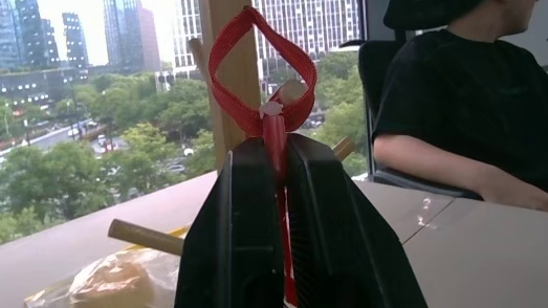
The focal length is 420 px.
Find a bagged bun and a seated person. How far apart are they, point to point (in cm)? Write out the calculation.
Bagged bun: at (112, 294), depth ~ 36.7 cm
Seated person: at (484, 108), depth ~ 87.0 cm
Difference in the image plane ~ 66.6 cm
Depth difference = 87.0 - 36.7 = 50.3 cm
Straight-line distance = sqrt(difference in the image plane**2 + depth difference**2) = sqrt(66.6**2 + 50.3**2) = 83.5 cm
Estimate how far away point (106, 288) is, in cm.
37.2
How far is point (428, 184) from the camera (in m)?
0.828
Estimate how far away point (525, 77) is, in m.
0.909
